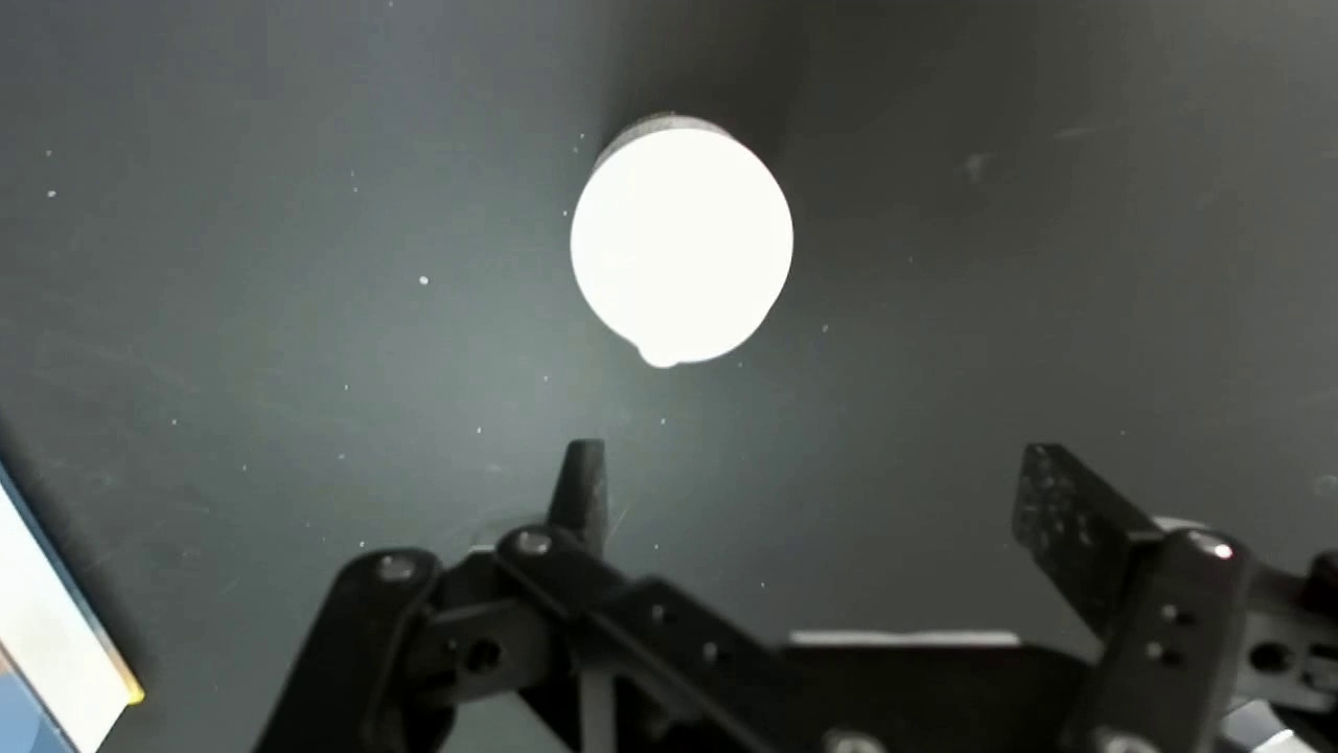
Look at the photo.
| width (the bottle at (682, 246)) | 6 centimetres |
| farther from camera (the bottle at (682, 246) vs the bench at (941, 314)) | the bench |
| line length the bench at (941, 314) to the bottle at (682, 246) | 13 centimetres |
